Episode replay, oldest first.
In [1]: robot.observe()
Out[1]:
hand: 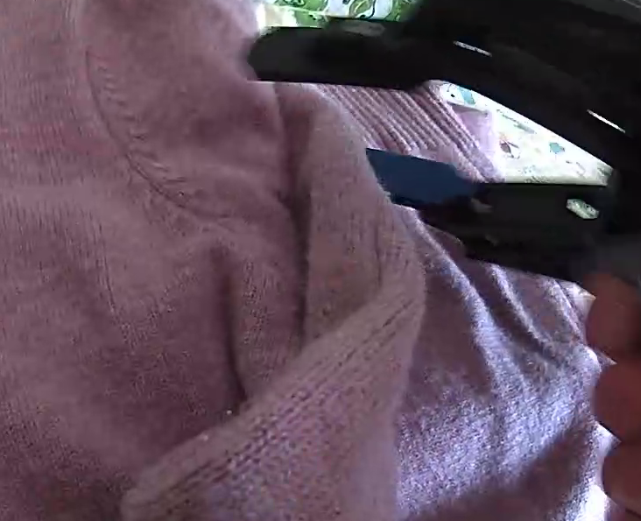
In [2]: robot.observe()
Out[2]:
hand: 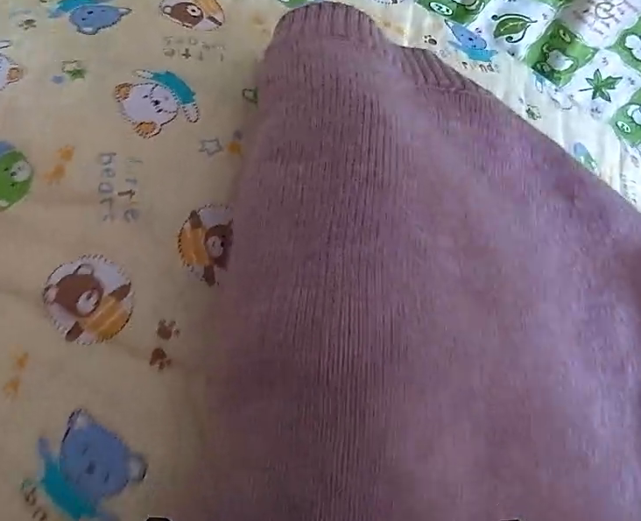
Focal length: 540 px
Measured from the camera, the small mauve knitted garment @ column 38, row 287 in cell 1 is 4.7in away.
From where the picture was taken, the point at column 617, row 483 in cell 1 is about 4.2in away.
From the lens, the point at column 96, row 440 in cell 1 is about 4.1in away.
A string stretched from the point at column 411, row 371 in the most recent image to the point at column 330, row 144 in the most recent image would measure 2.8in.
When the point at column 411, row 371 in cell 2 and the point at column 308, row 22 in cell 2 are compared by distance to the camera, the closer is the point at column 411, row 371 in cell 2.
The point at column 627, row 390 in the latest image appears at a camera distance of 7.2in.
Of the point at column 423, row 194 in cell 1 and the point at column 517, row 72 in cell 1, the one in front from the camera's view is the point at column 517, row 72 in cell 1.
